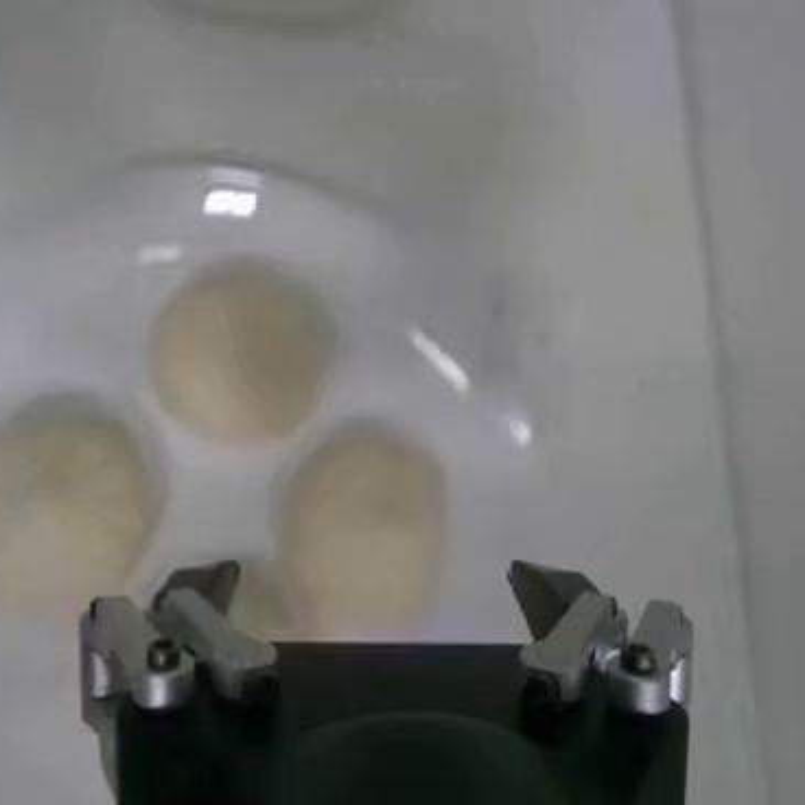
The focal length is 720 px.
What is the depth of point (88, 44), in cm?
33.4
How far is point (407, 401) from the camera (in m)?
0.34
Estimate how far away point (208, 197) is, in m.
0.32
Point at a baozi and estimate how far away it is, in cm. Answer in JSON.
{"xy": [243, 351], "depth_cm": 32.8}
